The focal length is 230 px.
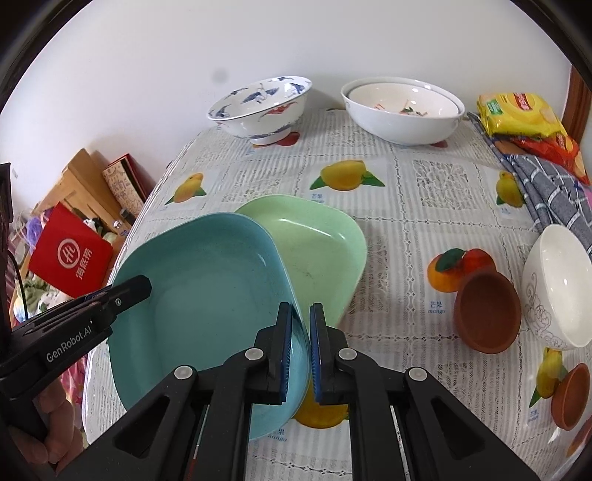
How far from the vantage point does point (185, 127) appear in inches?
18.26

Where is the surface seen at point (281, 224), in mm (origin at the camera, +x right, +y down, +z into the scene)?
(-20, -28, 229)

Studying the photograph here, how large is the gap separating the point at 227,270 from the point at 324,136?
281mm

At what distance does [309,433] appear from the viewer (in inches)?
5.39

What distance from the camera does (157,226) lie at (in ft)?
0.983

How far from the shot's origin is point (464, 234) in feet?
0.645

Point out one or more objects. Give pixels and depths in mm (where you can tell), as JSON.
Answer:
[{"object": "white bowl", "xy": [558, 285]}, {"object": "teal square plate", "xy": [207, 296], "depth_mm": 145}, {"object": "checked cloth", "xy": [547, 189]}, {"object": "blue-patterned bowl", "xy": [259, 107]}, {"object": "light green square plate", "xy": [318, 252], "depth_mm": 208}]

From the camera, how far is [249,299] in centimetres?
14.1

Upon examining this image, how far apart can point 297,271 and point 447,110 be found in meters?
0.346

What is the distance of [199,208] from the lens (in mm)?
294

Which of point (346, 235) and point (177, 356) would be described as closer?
point (177, 356)

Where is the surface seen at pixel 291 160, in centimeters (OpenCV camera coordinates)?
(-1.4, -13.2, 30.9)

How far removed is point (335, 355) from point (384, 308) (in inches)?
4.78

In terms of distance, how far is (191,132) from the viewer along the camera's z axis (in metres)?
0.476

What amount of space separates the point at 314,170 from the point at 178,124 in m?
0.438

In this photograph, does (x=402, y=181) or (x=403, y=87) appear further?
(x=403, y=87)

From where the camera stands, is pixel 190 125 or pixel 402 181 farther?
pixel 190 125

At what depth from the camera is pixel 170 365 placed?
131 mm
